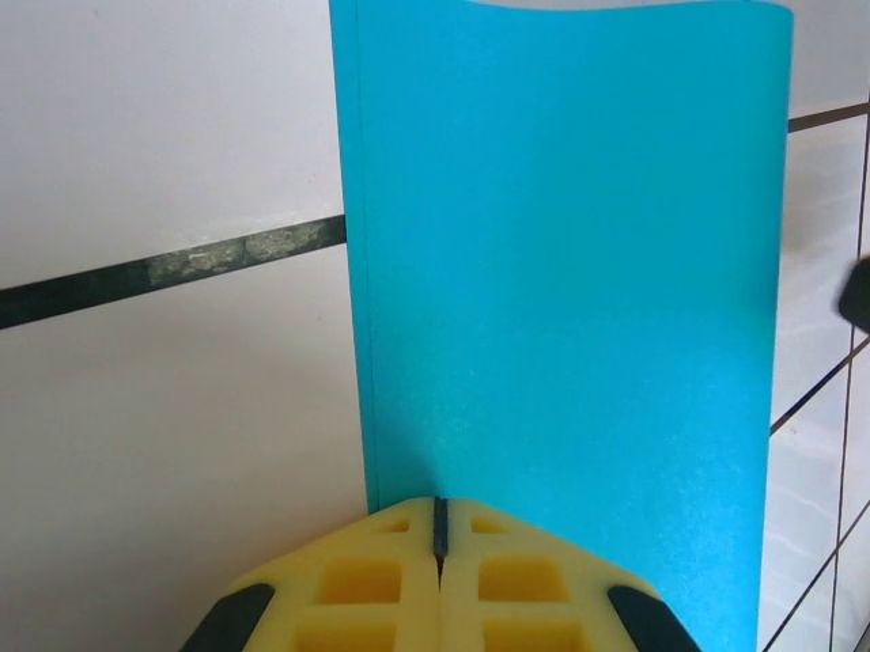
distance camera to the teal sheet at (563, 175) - 4 inches
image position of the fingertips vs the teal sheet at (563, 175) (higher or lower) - lower
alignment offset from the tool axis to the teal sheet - right by 1 inch; up by 2 inches
